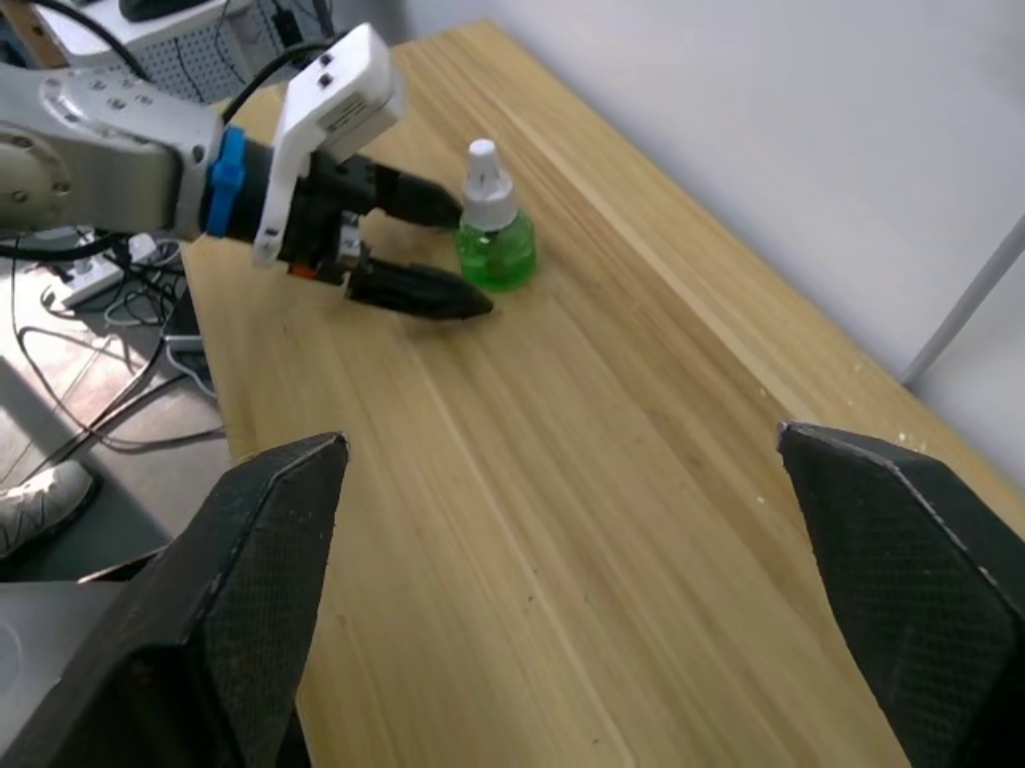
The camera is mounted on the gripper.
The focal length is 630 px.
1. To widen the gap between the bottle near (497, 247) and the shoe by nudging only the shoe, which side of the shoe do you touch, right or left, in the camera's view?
right
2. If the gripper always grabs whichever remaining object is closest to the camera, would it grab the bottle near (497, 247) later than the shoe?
no
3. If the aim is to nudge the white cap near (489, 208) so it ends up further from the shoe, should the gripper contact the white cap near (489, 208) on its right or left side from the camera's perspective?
left
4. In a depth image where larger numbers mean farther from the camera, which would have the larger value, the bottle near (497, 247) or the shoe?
the shoe
